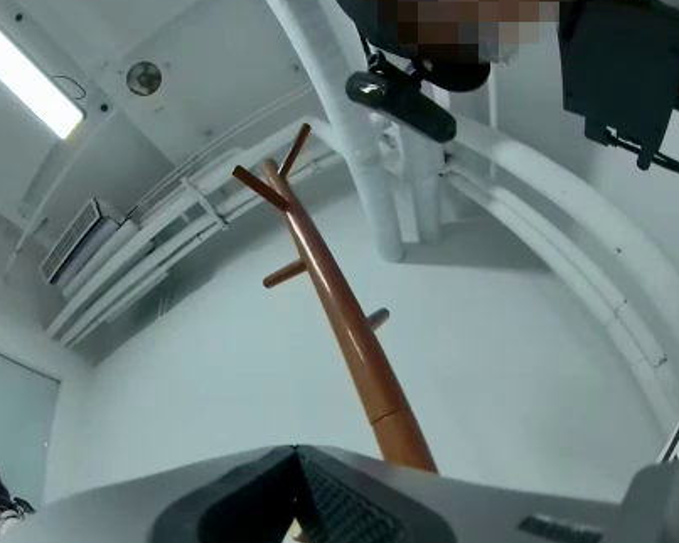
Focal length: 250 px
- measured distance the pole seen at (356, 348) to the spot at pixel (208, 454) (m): 1.2
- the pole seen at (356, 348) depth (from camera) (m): 0.2
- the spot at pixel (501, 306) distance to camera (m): 0.9
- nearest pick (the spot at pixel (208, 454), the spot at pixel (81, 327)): spot at pixel (208, 454)
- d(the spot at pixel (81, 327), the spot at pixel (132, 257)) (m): 0.9
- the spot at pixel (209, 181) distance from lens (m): 1.4
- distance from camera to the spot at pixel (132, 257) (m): 1.4
